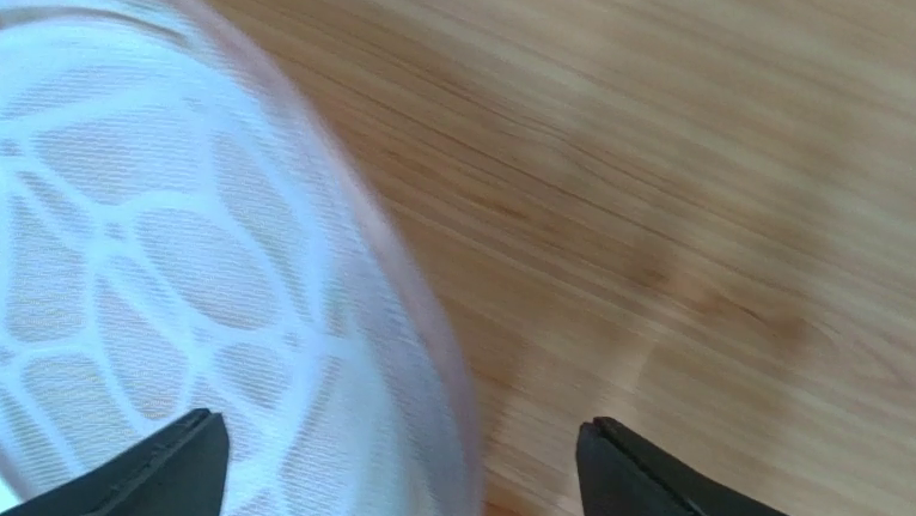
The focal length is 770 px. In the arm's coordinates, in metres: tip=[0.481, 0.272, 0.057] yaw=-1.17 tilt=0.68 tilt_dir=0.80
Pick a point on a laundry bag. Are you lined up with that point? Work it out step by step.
Laundry bag: pixel (168, 339)
Where the gripper would land, going straight down: (443, 371)
Gap right in the picture ≈ -0.072 m
Gap up in the picture ≈ 0.004 m
Picture right, in the arm's axes = (cos(yaw), sin(yaw)) = (cos(-1.17), sin(-1.17)) = (0.390, -0.921)
Picture up, in the arm's axes = (-sin(yaw), cos(yaw)) = (0.921, 0.390)
Move = gap right × picture right + gap up × picture up = -0.072 × (0.390, -0.921) + 0.004 × (0.921, 0.390) = (-0.024, 0.068) m
New position = tip + move = (0.481, 0.272) + (-0.024, 0.068) = (0.457, 0.340) m
Length of the move = √((-0.024)² + 0.068²) = 0.072 m
Lined up (within 0.02 m)? 0.072 ≥ 0.02, so no
